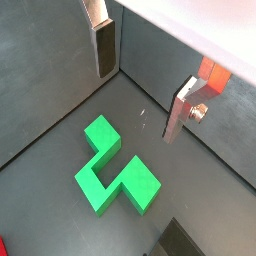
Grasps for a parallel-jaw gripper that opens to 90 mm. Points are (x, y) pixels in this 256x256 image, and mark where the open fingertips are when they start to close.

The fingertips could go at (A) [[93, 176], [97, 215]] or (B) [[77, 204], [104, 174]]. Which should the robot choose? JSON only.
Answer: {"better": "B", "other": "too_narrow"}

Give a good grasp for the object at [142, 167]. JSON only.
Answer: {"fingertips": [[82, 205], [104, 180]]}

